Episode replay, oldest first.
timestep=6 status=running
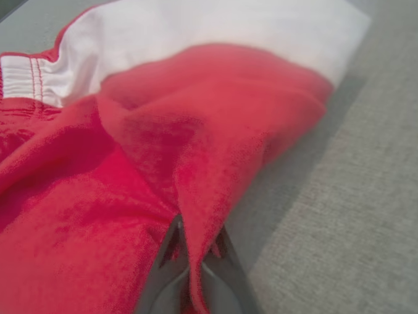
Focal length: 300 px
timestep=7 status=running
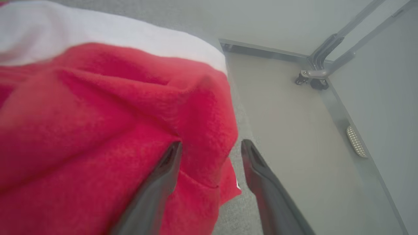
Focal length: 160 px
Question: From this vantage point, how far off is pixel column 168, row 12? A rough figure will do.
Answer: 24 centimeters

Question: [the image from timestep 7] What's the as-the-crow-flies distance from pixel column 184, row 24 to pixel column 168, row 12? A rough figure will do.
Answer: 3 centimeters

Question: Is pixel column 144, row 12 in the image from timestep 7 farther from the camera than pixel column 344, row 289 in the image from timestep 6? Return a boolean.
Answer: true

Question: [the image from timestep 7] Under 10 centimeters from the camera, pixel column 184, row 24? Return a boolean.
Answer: false

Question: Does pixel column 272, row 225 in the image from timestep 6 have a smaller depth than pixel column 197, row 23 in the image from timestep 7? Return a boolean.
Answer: true

